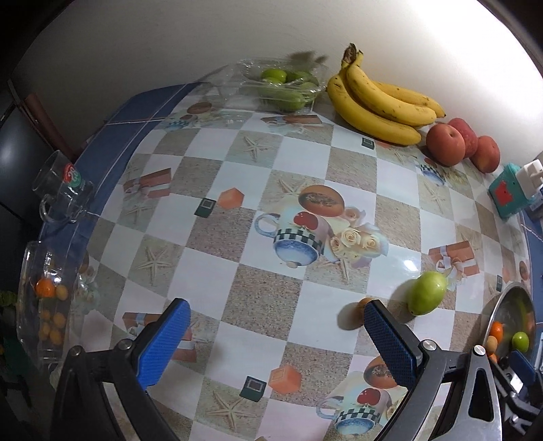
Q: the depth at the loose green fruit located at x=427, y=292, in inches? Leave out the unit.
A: 6.1
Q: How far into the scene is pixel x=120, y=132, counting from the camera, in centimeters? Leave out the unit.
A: 33.1
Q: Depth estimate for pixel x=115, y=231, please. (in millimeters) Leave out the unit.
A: 232
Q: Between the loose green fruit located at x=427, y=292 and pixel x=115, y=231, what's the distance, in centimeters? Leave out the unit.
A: 38.2
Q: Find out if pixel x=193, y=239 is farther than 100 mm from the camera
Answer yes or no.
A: yes
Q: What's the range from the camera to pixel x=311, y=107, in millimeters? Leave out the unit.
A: 307
